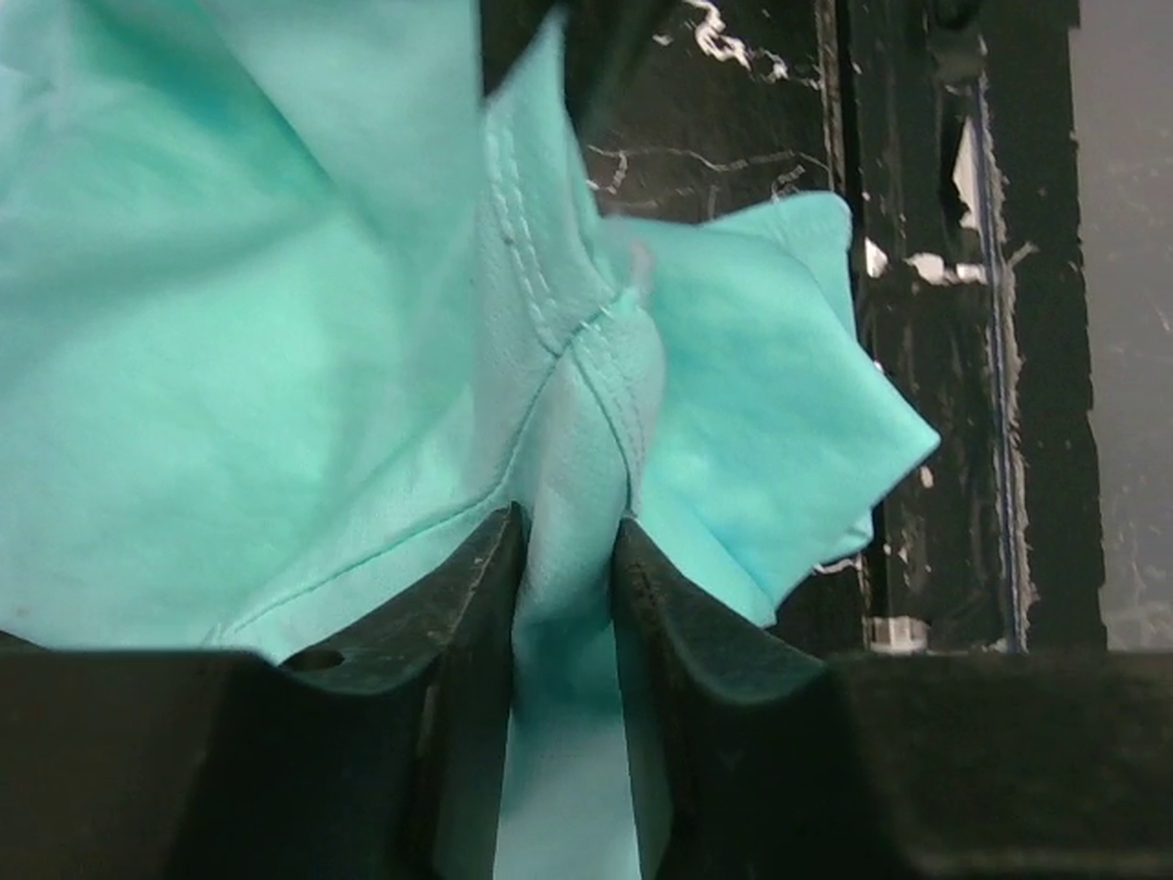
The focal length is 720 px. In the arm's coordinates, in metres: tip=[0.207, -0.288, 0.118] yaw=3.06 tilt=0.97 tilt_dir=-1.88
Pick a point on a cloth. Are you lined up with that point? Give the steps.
Cloth: pixel (327, 312)
Going straight down, the gripper lands at: (564, 536)
Error right in the picture: about -0.050 m
Error up in the picture: about 0.055 m
Picture right, in the arm's axes = (cos(yaw), sin(yaw)) = (cos(3.06), sin(3.06)) = (-0.997, 0.082)
Picture up, in the arm's axes = (-sin(yaw), cos(yaw)) = (-0.082, -0.997)
Move = error right * picture right + error up * picture up = -0.050 * (-0.997, 0.082) + 0.055 * (-0.082, -0.997) = (0.045, -0.059) m
New position = tip + move = (0.207, -0.288) + (0.045, -0.059) = (0.252, -0.347) m
Distance to move = sqrt(0.045^2 + (-0.059)^2) = 0.074 m
Lined up (within 0.02 m)? 0.074 >= 0.02, so no
